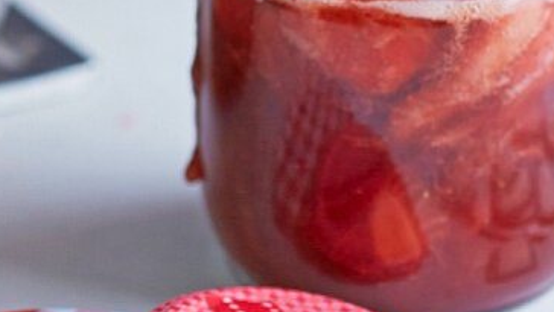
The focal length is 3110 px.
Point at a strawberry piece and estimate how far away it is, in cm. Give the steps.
Position in the image: (356, 212)
Edges: (335, 133), (376, 282)
Size in the image = √((376 - 335)² + (282 - 133)²) = 155 px
Real size ≈ 3.2 cm
Distance from the camera = focal length · real size / size in the image = 3110 · 3.2 / 155 = 64.2 cm
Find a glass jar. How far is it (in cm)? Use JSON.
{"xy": [401, 79], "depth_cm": 63.5}
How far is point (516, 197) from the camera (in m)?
0.65
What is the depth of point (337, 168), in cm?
64.2
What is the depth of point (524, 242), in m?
0.65
